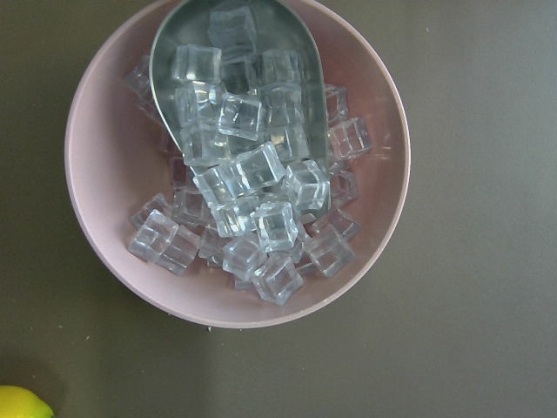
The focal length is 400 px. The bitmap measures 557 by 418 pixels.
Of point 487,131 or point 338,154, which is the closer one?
point 338,154

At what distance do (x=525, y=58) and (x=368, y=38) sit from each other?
135 millimetres

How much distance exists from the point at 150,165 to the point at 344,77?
0.15m

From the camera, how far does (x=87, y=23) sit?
32.5 centimetres

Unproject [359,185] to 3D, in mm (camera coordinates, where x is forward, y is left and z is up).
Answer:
(291, -57, 16)

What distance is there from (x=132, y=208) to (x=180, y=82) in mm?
97

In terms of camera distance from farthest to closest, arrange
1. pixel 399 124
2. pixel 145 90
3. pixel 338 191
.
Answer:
1. pixel 338 191
2. pixel 145 90
3. pixel 399 124

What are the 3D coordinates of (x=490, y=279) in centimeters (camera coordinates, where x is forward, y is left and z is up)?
(34.1, -17.9, -6.1)

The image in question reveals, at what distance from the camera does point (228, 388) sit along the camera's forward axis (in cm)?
33.3

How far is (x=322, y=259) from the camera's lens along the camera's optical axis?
0.26 meters

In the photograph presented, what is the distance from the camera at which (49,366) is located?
327 mm

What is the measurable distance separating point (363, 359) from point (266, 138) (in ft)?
0.69

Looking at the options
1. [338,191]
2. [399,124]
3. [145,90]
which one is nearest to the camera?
[399,124]

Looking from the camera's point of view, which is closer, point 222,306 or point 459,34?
point 222,306

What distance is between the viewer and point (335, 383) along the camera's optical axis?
33.7 cm

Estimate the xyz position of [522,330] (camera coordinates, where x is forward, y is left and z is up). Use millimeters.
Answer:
(343, -208, -105)

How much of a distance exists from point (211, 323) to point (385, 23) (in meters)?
0.27

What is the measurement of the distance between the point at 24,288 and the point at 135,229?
0.13 m

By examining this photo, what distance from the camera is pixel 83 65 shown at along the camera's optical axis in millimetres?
326

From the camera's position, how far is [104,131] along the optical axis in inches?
10.02

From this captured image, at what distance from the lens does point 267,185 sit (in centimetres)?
24.3

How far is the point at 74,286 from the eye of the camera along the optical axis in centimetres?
32.7

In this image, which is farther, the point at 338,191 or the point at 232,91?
the point at 338,191
